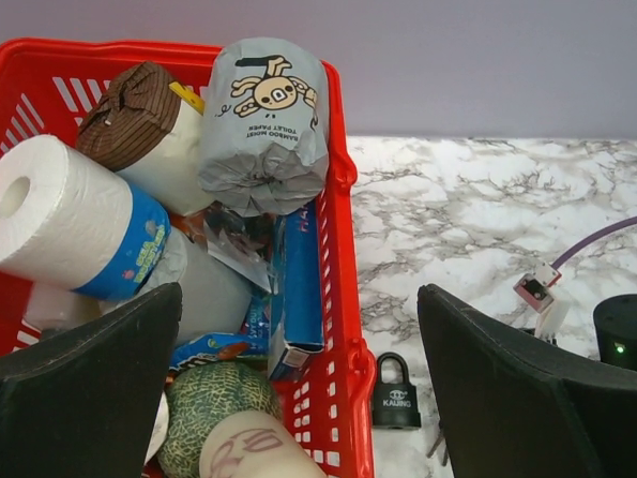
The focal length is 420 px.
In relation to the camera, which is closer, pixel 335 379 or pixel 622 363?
pixel 335 379

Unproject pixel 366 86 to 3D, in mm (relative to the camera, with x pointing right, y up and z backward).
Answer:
(71, 224, -616)

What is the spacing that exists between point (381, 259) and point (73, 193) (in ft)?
1.33

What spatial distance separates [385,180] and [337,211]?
13.45 inches

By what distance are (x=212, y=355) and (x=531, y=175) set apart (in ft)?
1.97

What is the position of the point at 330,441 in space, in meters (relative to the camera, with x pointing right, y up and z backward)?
(0.008, -0.146, -0.301)

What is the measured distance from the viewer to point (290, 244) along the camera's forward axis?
0.38 metres

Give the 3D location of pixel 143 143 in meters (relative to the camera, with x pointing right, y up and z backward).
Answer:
(-0.149, 0.082, -0.355)

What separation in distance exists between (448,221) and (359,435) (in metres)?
0.45

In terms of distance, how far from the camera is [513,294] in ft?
1.95

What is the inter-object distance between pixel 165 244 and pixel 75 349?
0.984 ft

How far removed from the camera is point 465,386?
0.340 ft

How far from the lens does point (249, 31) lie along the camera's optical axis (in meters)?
0.52

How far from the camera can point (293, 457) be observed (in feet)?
0.90

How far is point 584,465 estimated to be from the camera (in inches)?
2.38

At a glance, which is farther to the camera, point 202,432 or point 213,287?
point 213,287

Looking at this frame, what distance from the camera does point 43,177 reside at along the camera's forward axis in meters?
0.30

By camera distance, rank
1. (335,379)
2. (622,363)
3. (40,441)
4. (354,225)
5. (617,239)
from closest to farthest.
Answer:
(40,441)
(335,379)
(622,363)
(354,225)
(617,239)

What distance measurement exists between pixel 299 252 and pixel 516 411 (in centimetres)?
30.7

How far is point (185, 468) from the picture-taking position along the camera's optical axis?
1.167 feet

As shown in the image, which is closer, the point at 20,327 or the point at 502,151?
the point at 20,327

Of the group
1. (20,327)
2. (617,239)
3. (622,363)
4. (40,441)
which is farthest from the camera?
(617,239)

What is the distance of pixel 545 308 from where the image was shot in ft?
1.38
